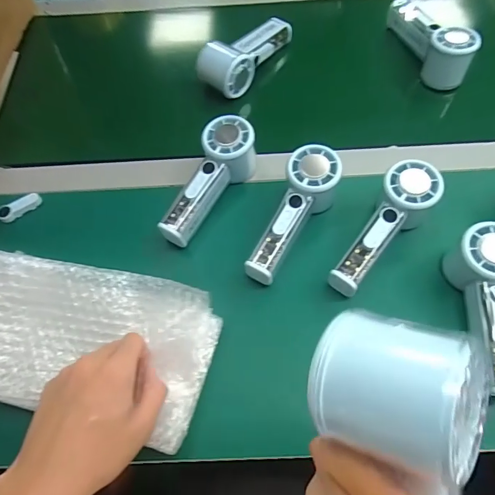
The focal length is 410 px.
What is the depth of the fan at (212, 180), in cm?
46.6
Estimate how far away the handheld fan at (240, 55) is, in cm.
55.4
